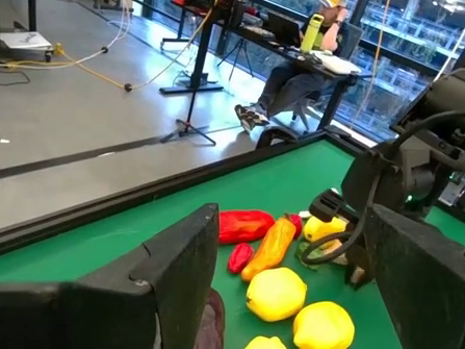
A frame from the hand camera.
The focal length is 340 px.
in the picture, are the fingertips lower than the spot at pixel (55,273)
no

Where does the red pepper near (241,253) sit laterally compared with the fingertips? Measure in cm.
left by 3.3 centimetres

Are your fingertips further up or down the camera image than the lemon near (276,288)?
up

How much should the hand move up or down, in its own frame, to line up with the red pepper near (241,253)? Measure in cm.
down by 17.9 centimetres

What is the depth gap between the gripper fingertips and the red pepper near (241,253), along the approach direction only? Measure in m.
approximately 0.241 metres

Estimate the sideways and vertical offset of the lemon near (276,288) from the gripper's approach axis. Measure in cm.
right by 0.5 centimetres, then down by 17.8 centimetres

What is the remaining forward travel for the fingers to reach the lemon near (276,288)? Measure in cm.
approximately 18.1 centimetres

